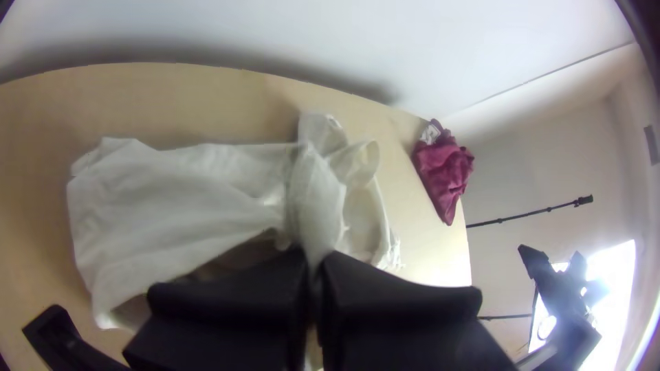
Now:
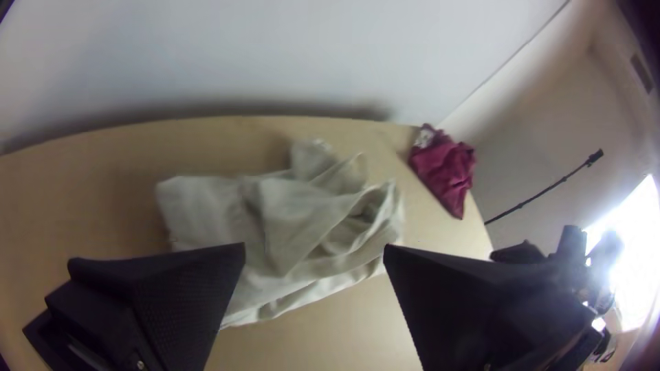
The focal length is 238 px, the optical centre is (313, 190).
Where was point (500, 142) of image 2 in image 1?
[493, 152]
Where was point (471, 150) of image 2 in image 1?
[472, 158]
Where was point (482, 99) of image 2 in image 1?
[490, 108]
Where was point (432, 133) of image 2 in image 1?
[439, 131]
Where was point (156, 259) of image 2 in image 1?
on the gripper
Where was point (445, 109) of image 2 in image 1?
[450, 107]
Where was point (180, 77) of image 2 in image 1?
[185, 16]
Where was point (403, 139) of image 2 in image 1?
[410, 130]
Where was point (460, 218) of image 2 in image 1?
[448, 224]
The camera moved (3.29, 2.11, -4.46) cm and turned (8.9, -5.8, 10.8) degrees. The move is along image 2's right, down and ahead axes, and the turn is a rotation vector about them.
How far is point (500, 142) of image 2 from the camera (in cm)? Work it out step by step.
Match in image 1: (493, 152)
Lens distortion: too large to triangulate
Depth ~ 125.0 cm
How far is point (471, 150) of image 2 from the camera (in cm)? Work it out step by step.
Match in image 1: (472, 158)
Lens distortion: too large to triangulate
Depth ~ 62.9 cm
